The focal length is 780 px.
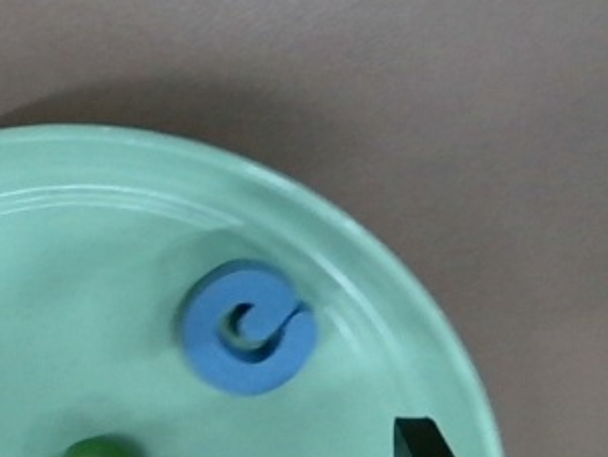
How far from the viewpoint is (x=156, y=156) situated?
165 mm

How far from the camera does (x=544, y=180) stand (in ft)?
0.660

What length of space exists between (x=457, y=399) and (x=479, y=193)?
0.164ft

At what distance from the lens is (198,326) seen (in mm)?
188

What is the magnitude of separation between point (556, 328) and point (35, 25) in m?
0.151

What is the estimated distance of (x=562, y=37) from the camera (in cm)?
19.3

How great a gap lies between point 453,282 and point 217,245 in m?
0.061

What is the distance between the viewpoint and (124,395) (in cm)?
19.7

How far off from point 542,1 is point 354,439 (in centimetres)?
11.8

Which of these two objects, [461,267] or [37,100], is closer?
[37,100]

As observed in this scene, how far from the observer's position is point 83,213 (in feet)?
0.594

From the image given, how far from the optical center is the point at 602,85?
7.76 inches

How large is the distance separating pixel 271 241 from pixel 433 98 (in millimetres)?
53

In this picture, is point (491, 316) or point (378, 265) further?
point (491, 316)

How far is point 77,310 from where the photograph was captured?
189mm

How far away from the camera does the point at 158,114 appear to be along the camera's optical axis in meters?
0.185

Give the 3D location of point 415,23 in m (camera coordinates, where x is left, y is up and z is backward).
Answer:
(-0.026, 0.049, -0.188)

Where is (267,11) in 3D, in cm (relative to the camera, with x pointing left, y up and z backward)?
(0.9, 5.2, -18.2)

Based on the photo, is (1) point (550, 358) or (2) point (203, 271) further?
(1) point (550, 358)

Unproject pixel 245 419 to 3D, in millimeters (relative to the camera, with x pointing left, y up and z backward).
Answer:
(15, -48, -202)

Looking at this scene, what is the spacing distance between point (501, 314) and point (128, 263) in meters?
0.095
